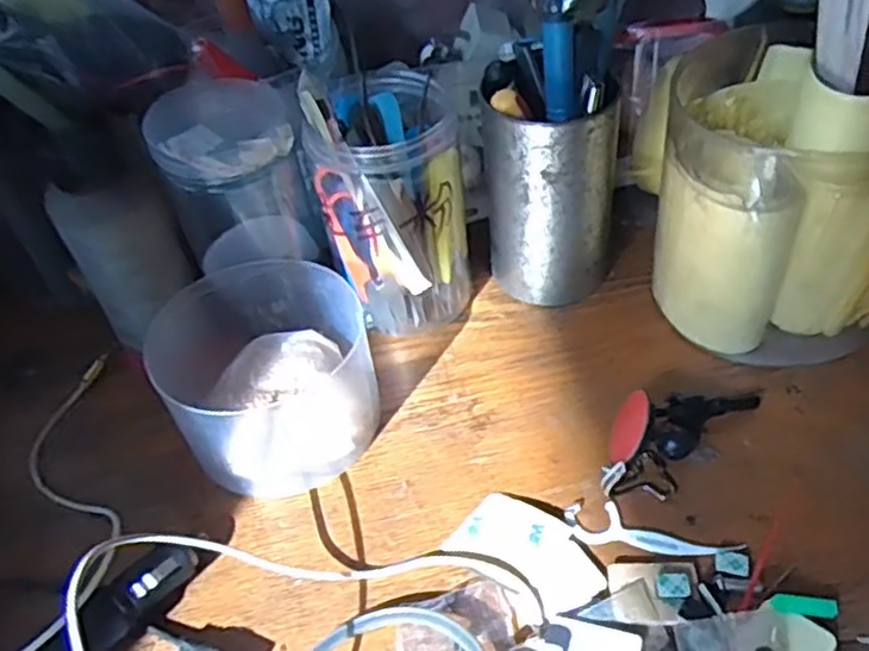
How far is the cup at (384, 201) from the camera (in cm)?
40.8
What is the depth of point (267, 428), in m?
0.362
